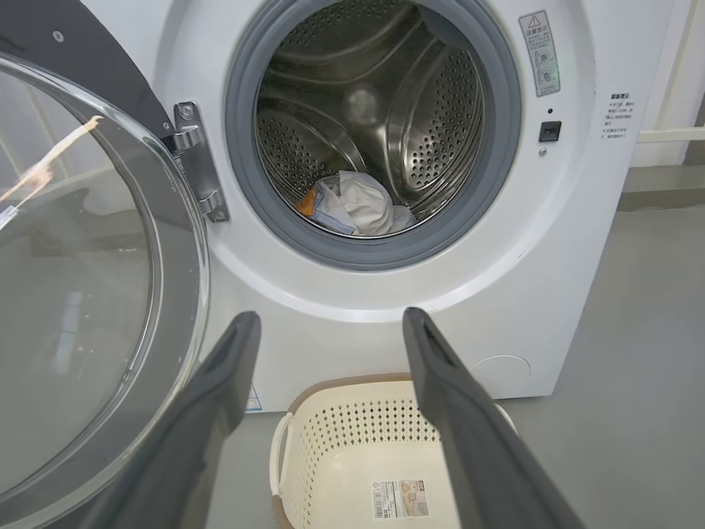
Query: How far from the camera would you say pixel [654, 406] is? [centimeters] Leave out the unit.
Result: 55.7
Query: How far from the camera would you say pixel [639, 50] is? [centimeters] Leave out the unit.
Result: 32.2
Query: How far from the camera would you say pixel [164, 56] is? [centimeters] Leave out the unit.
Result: 31.4
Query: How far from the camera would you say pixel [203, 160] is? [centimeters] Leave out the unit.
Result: 36.7
